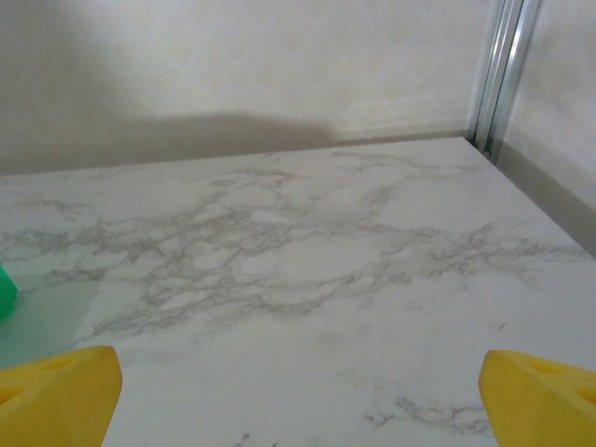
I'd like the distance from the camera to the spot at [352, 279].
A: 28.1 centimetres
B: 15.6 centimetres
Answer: A
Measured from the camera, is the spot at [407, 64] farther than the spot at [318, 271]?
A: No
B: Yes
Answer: B
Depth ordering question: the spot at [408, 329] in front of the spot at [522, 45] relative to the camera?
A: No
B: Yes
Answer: B
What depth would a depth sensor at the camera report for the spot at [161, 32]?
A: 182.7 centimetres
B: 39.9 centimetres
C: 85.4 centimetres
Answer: B
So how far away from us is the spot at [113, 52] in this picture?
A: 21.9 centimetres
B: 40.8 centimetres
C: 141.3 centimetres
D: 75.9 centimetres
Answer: B
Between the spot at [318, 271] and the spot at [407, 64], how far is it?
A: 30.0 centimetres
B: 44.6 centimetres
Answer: A
